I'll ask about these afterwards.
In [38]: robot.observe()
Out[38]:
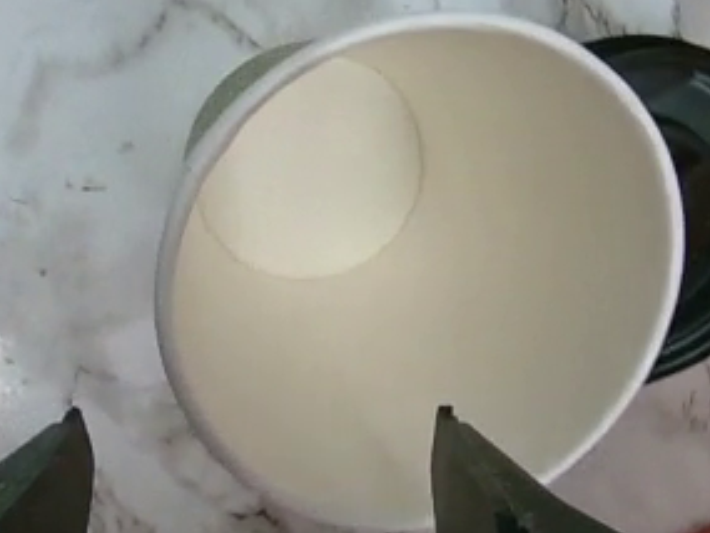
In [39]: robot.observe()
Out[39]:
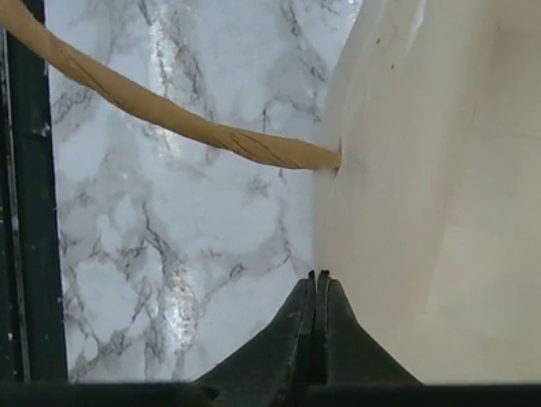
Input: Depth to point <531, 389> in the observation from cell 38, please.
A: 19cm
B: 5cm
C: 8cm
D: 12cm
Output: A
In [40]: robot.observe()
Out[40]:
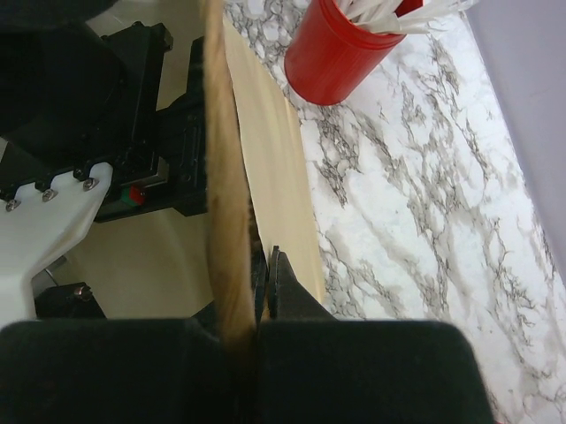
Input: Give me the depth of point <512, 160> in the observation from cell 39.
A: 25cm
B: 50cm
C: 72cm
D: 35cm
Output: D
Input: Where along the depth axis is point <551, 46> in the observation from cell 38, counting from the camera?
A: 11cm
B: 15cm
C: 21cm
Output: B
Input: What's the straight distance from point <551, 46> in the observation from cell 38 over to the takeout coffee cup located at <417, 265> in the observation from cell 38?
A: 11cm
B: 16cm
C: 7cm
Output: A
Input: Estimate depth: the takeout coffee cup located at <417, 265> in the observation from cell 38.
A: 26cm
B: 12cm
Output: A
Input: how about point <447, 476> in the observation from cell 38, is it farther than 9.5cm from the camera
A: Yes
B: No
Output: A
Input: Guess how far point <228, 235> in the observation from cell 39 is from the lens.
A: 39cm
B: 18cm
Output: A
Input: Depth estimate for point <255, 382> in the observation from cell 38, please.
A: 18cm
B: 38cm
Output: A
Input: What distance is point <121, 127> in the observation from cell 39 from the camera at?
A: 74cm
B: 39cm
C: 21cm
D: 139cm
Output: B
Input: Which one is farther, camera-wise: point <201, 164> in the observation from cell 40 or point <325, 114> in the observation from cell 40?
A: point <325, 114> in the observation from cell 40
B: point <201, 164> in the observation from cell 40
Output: A
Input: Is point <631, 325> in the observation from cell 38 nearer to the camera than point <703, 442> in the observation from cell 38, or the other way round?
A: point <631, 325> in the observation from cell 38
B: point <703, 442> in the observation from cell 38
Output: A
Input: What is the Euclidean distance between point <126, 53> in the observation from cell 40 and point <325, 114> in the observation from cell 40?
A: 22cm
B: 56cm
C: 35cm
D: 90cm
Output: C
